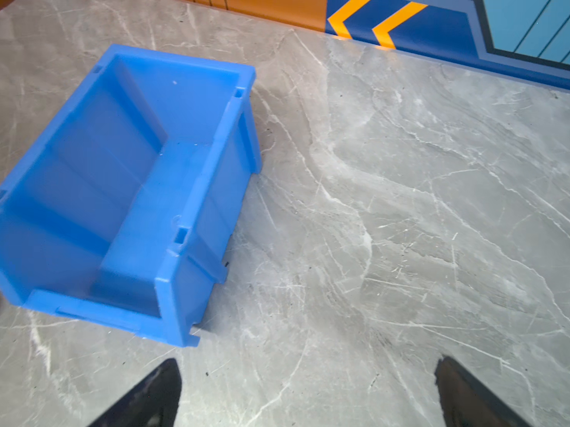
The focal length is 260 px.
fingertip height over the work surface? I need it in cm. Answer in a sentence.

The tips are 17.6 centimeters up.

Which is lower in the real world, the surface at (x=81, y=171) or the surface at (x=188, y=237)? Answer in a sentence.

The surface at (x=81, y=171) is lower.

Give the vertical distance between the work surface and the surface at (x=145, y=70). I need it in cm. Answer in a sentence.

It's 10.0 centimeters up.

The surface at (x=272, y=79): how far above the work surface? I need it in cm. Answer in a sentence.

It's 0.0 centimeters up.

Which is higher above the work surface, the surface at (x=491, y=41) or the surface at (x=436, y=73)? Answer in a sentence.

The surface at (x=491, y=41) is higher.

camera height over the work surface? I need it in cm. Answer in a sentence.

The camera is at 28.3 centimeters.

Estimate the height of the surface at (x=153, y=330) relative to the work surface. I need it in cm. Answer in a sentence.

Its height is 5.6 centimeters.

